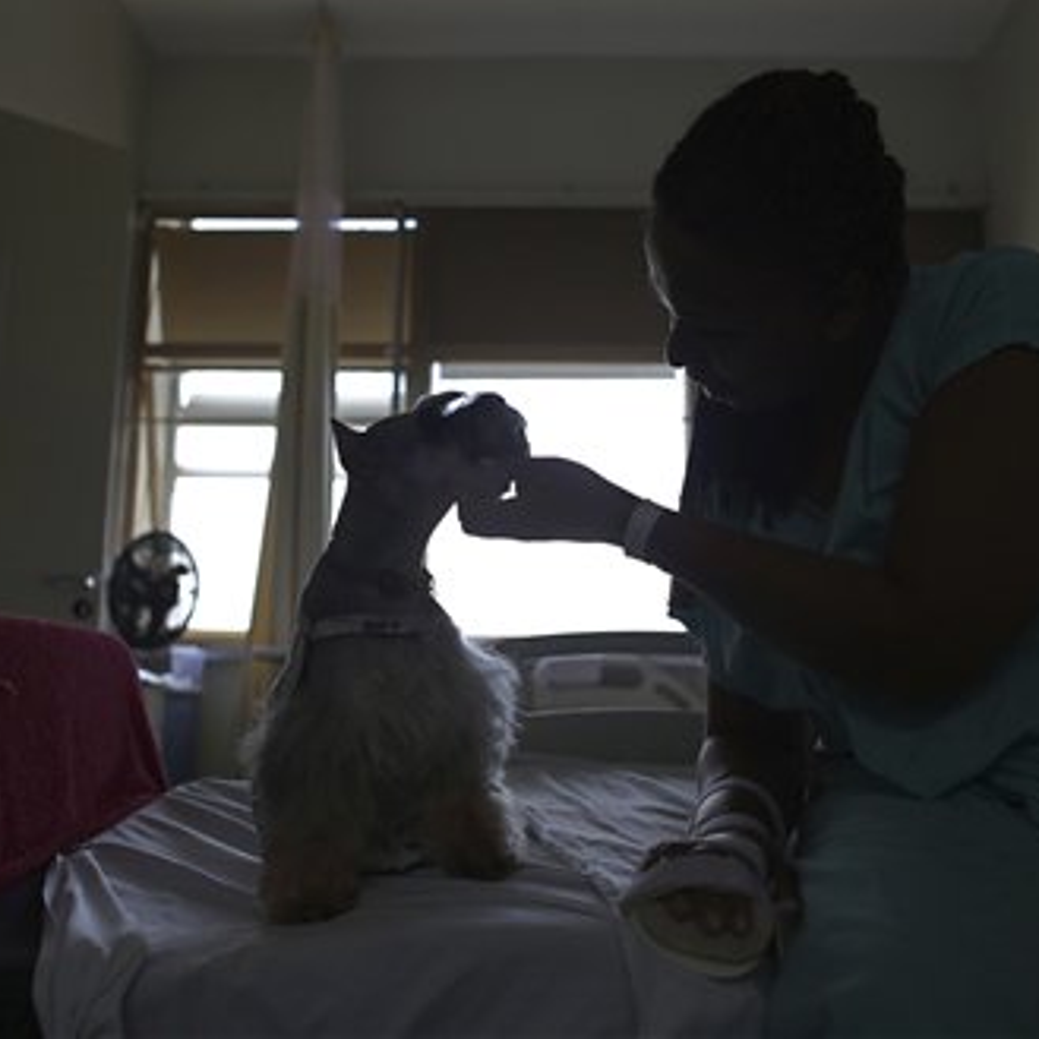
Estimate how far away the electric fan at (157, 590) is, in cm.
330.7
